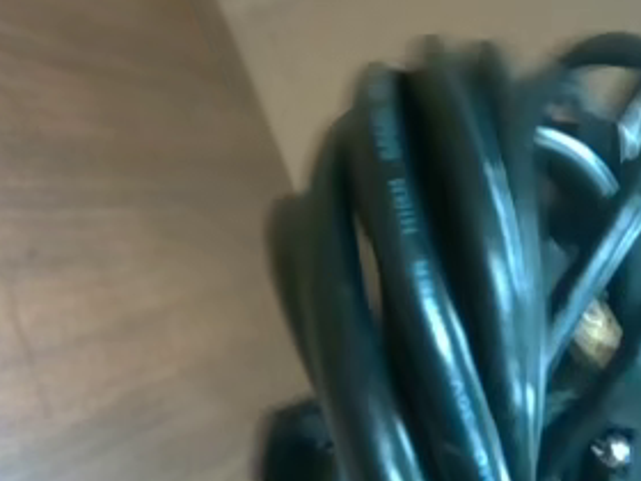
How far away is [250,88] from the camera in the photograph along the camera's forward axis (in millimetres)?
928

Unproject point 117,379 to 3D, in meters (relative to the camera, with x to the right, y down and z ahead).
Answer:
(-0.136, 0.096, 0.553)

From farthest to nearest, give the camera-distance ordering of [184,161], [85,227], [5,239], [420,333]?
[184,161] → [85,227] → [5,239] → [420,333]

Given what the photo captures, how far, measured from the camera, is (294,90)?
911 millimetres

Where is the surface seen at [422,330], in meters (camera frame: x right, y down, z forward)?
(0.011, 0.009, 0.075)

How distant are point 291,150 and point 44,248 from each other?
0.420m

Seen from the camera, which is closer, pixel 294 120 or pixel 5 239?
pixel 5 239

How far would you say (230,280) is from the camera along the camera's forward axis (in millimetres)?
726

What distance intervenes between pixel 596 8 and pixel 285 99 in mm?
378

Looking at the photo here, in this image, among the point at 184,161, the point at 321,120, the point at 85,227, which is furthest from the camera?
the point at 321,120

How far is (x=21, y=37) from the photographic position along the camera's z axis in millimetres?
605

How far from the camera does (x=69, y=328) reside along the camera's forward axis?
1.756 ft

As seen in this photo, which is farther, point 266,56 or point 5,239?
point 266,56

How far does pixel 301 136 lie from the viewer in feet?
2.997

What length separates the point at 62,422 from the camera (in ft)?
1.637

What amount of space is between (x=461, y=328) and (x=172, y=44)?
2.515ft

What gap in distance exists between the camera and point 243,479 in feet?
2.066

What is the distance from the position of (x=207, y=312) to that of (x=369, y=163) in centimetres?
60.5

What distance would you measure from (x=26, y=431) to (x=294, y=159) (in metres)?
0.511

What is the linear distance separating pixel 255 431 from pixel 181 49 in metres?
0.401

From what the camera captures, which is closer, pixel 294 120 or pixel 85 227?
pixel 85 227

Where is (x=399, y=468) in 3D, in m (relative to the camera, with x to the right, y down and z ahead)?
(0.008, 0.022, 0.070)

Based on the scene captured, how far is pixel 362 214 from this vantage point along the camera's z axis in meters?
0.084
